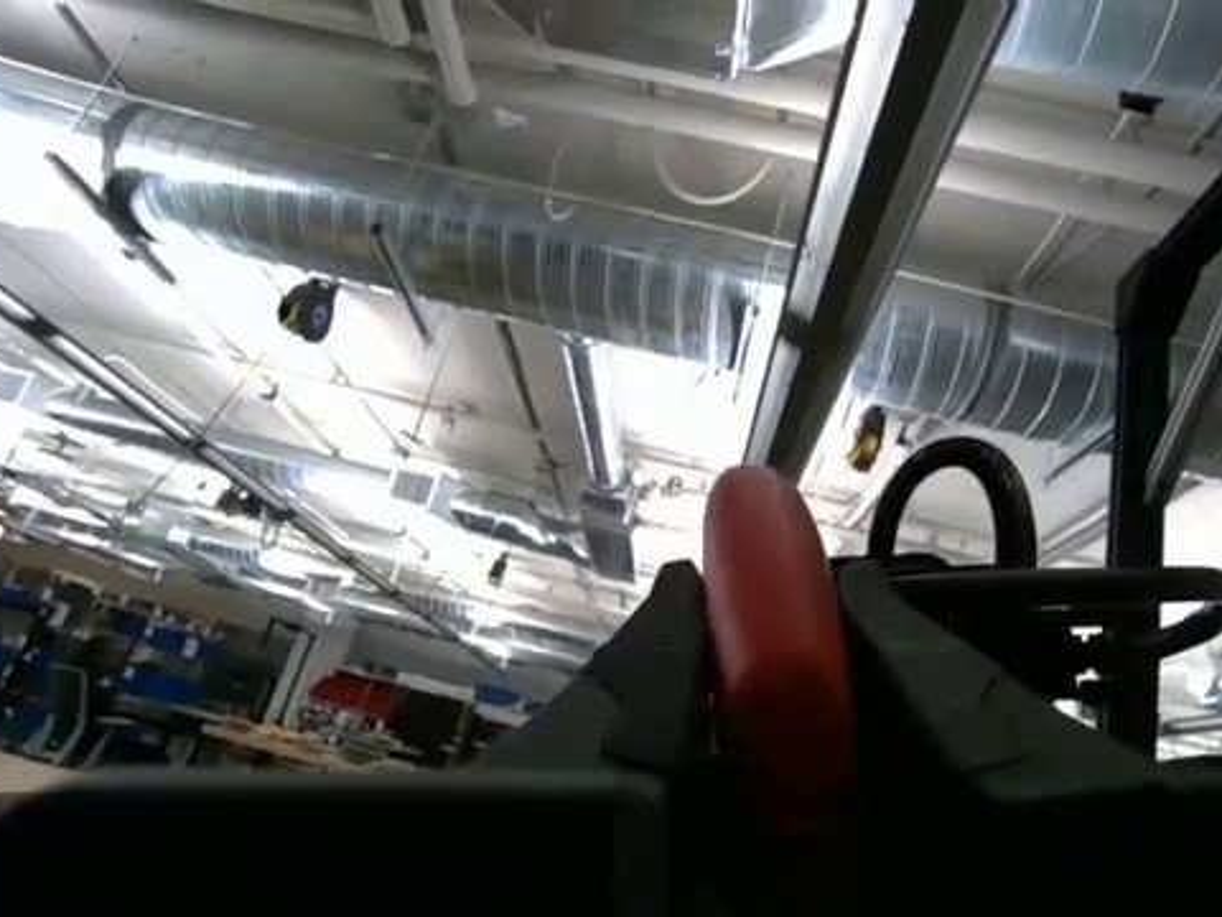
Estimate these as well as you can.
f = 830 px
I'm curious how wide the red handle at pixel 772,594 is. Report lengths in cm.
1.3 centimeters.
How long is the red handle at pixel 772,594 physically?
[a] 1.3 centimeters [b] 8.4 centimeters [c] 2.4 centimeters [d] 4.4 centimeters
[d] 4.4 centimeters
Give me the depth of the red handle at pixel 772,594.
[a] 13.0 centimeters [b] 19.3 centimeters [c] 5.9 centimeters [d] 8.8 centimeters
[d] 8.8 centimeters
